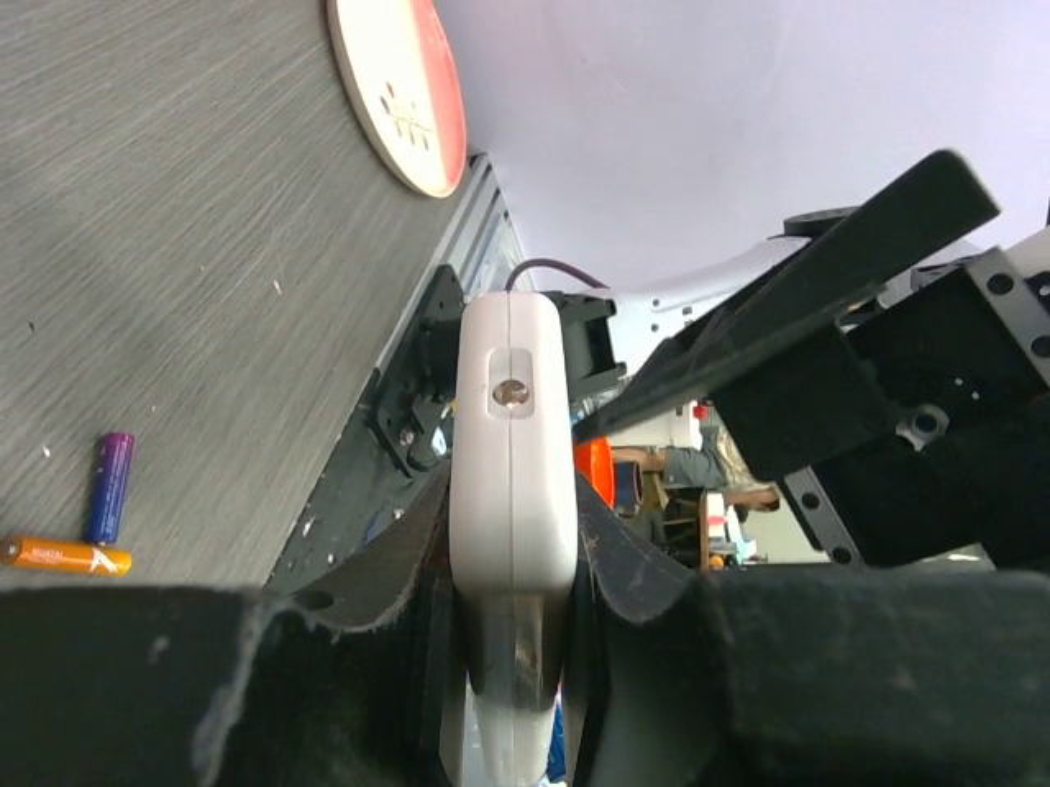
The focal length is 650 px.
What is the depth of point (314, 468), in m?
0.379
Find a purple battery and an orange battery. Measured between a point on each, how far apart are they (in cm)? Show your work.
Purple battery: at (118, 446), depth: about 25.2 cm
Orange battery: at (23, 553), depth: about 21.5 cm
Offset across the image: about 3.4 cm
Depth offset = 25.2 - 21.5 = 3.7 cm
Distance = sqrt(offset across the image^2 + depth offset^2) = sqrt(3.4^2 + 3.7^2) = 5.0 cm
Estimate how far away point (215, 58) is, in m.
0.336
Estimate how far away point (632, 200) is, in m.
0.734
